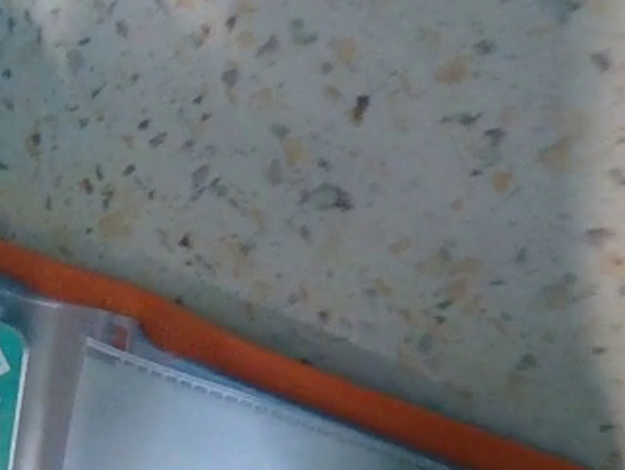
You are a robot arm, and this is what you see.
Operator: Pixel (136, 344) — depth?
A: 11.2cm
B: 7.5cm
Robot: A
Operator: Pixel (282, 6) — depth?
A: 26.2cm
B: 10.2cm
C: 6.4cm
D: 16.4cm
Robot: B
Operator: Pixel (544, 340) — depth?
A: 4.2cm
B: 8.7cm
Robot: B
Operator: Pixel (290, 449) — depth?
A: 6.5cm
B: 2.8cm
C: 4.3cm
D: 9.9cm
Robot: D
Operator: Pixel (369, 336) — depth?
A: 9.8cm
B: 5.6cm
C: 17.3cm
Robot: A
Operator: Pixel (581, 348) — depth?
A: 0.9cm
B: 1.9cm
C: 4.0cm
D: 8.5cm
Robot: D
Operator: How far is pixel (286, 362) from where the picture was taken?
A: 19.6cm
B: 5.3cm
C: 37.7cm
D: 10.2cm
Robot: D
